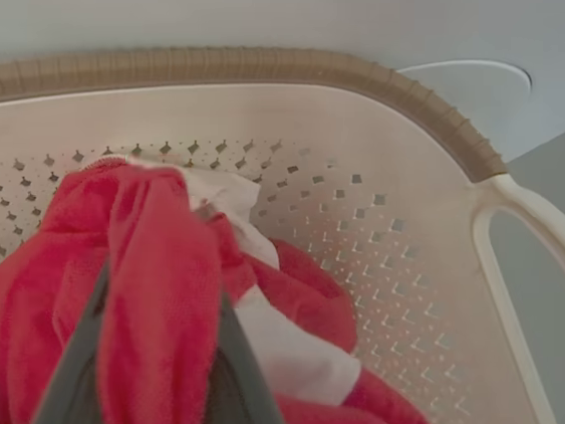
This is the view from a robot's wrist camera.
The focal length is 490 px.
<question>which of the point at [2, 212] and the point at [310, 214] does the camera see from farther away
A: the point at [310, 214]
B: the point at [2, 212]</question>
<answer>A: the point at [310, 214]</answer>
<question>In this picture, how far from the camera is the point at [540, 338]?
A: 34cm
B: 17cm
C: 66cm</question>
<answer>A: 34cm</answer>
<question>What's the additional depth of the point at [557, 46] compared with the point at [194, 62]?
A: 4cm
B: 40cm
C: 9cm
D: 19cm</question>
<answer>A: 4cm</answer>
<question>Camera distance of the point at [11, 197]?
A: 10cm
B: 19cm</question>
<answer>B: 19cm</answer>
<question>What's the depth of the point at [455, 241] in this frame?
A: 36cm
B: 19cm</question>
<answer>B: 19cm</answer>
